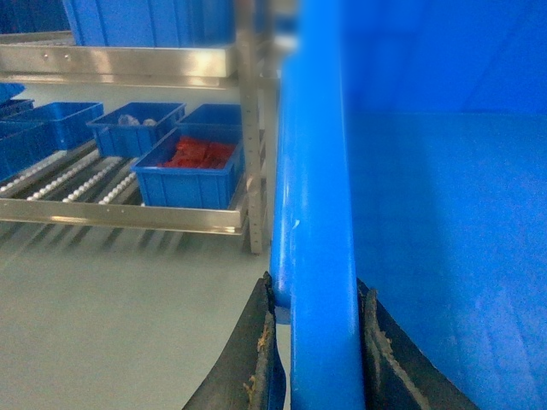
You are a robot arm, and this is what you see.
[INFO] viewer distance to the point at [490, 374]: 8 in.
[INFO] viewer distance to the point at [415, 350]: 3 in.
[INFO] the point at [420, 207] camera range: 11 in.
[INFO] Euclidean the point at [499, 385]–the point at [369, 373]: 7 in.
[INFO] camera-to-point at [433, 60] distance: 10 in.
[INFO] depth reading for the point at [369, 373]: 3 in.
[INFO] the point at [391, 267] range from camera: 10 in.
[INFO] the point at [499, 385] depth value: 8 in.
